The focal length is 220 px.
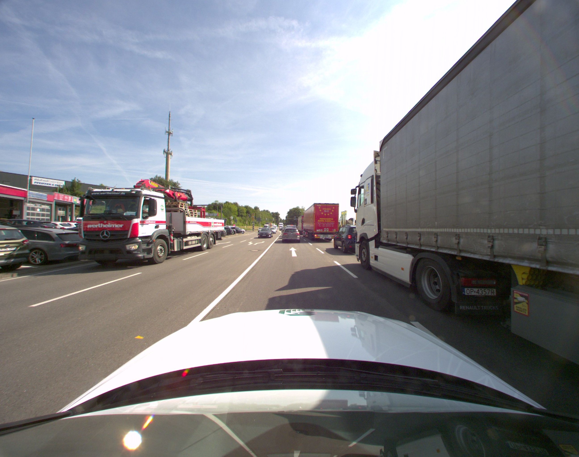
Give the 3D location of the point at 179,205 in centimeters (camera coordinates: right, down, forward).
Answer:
(-664, -123, 1261)

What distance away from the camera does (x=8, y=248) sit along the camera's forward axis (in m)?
7.18

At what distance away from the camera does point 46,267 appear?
8370 millimetres

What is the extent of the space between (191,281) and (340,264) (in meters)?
5.36

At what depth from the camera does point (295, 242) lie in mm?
21561

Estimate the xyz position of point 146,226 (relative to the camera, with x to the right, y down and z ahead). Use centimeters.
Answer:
(-602, -4, 887)

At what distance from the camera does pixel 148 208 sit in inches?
420

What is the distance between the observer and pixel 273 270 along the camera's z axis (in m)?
7.58

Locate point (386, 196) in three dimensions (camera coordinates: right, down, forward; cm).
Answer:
(255, -84, 595)

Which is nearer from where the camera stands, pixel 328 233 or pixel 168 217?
pixel 168 217

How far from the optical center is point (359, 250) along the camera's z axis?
837cm

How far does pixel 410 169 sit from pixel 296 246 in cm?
1289

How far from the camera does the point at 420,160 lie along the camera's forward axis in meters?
4.21

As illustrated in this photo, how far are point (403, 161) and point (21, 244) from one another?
12.5 meters

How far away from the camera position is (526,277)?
8.51 feet

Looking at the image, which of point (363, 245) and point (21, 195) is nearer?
point (363, 245)

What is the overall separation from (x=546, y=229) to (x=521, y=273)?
76 cm

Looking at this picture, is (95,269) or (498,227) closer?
(498,227)

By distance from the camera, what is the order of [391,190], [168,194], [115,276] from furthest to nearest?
1. [168,194]
2. [115,276]
3. [391,190]

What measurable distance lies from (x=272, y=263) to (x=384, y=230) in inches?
182

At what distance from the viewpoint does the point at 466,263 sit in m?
3.53

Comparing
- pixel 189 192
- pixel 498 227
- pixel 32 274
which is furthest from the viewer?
pixel 189 192

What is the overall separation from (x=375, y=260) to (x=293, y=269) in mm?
2769
